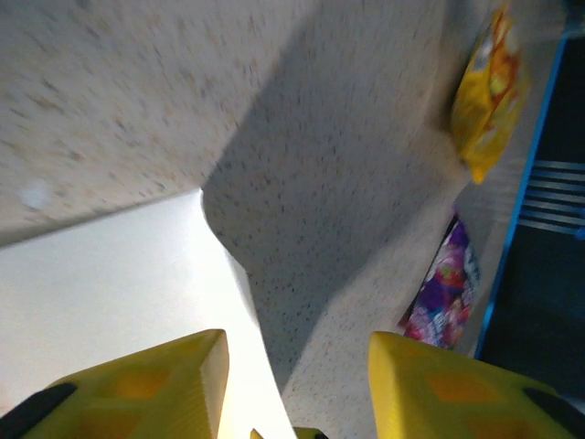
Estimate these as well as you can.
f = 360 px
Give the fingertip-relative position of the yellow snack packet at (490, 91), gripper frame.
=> Right by 6.4in, up by 1.3in, forward by 10.0in
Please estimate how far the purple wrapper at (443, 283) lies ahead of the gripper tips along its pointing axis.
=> 9.0in
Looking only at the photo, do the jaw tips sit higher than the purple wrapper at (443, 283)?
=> No
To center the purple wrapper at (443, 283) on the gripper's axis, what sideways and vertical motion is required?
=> Right by 5.9in, down by 6.0in
